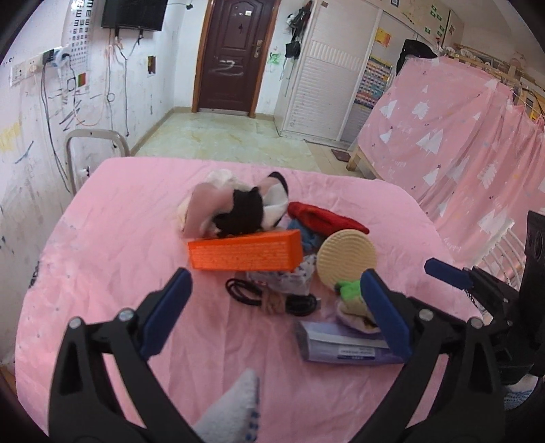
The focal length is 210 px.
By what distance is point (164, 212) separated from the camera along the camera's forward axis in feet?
0.677

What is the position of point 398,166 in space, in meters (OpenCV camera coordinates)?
(0.995, -0.395, 1.453)

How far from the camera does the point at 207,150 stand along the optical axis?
182.7 cm

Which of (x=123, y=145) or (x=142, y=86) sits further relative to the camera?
(x=142, y=86)

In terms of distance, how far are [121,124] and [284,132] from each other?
1.797m

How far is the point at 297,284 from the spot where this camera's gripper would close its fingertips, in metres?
0.030

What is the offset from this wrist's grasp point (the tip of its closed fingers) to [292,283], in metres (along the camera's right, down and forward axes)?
(0.013, 0.015, 0.019)

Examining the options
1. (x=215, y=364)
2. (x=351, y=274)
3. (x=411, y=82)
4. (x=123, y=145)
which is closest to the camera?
(x=215, y=364)

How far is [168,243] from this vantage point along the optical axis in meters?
0.179

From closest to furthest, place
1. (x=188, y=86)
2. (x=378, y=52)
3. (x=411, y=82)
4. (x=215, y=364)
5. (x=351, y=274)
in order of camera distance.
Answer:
(x=215, y=364) < (x=351, y=274) < (x=411, y=82) < (x=378, y=52) < (x=188, y=86)

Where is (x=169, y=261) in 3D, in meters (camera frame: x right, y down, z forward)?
(-0.094, 0.041, 0.167)

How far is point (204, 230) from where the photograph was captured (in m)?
0.152

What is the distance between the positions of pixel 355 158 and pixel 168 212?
2125 millimetres

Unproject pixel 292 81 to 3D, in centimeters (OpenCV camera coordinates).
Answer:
(19.5, -150.7, 200.9)

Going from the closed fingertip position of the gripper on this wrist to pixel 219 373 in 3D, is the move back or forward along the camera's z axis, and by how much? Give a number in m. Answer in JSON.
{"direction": "back", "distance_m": 0.021}

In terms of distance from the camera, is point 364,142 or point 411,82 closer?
point 411,82

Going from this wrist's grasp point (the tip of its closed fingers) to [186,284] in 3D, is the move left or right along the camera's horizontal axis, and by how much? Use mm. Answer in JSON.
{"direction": "left", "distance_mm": 46}

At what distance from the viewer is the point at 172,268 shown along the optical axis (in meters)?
0.163

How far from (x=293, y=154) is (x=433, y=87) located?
1557 mm

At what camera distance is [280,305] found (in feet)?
0.502

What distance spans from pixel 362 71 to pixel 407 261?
8.309 feet

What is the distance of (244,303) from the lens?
0.157 meters

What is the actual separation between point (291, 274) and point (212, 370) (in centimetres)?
9.2

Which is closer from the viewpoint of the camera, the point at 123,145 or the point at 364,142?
the point at 123,145

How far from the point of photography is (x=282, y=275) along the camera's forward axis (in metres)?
0.150

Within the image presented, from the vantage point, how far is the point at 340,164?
221.2 centimetres

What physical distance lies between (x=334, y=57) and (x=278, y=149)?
126.9cm
